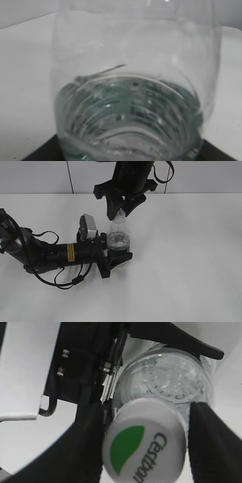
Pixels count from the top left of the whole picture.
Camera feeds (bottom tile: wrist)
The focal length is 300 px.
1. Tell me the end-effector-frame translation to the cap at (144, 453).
left 0.1cm, down 0.5cm and back 1.1cm
